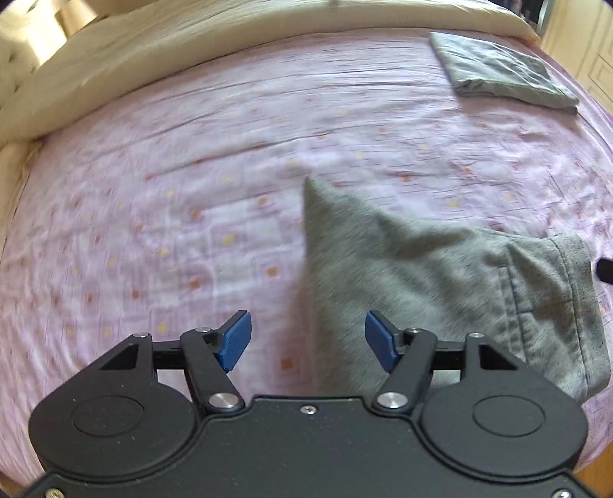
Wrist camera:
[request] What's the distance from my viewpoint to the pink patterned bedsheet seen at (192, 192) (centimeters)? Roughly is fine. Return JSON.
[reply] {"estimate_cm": 32}
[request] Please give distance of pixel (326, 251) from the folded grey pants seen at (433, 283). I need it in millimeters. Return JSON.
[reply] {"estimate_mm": 89}
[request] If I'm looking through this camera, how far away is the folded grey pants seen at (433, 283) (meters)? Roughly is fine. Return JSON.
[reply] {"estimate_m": 0.21}
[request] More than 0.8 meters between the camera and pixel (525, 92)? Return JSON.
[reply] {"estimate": false}
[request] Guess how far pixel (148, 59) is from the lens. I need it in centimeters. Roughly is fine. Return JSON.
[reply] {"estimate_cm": 46}
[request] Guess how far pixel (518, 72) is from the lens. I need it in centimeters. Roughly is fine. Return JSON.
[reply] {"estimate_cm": 36}
